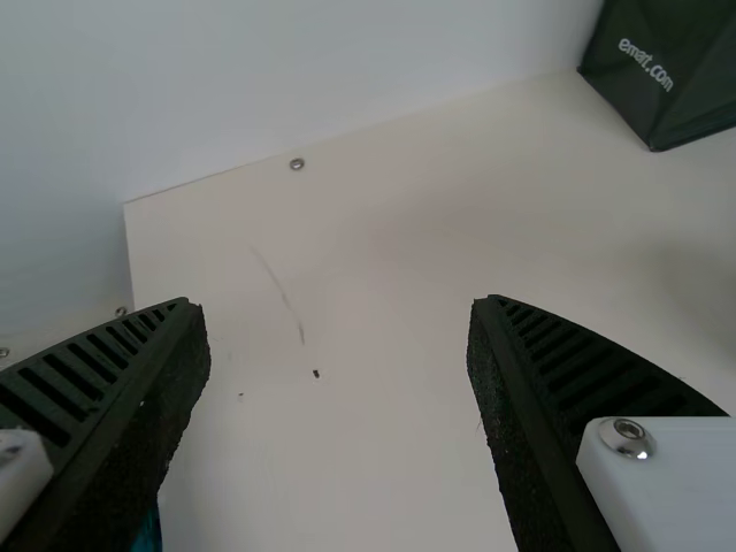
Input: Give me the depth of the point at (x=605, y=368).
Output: Looks like 8.6 cm.
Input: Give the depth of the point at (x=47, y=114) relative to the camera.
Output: It's 32.8 cm away.
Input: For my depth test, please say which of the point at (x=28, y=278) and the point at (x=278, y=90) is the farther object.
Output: The point at (x=28, y=278) is farther.
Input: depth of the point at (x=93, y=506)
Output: The camera is 6.7 cm from the point at (x=93, y=506).
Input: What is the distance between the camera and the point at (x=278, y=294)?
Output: Depth: 37.0 cm.
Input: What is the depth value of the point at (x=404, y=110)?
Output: 44.8 cm from the camera.
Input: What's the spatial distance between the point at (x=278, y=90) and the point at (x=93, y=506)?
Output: It comes to 36.5 cm.
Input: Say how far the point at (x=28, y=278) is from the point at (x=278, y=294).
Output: I'd say 29.2 cm.
